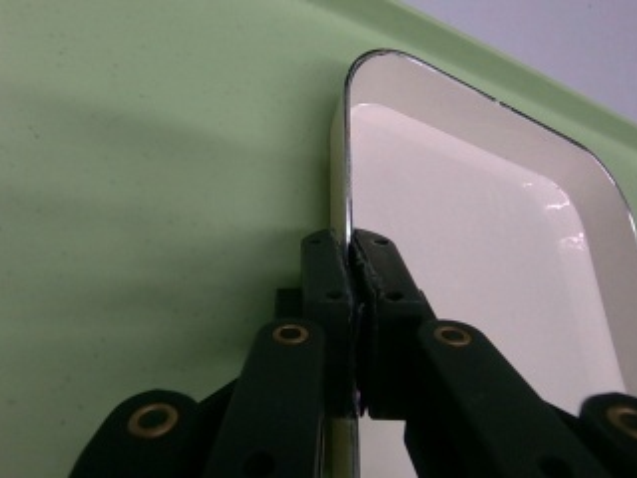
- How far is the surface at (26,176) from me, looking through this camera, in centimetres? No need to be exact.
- Around 9 cm.
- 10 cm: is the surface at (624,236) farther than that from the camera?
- Yep.
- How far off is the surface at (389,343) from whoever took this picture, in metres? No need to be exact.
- Around 0.08 m.
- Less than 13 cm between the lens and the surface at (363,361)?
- Yep.
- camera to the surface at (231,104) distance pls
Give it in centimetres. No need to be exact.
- Around 12 cm.
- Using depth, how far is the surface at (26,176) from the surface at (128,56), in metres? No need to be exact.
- Around 0.04 m.
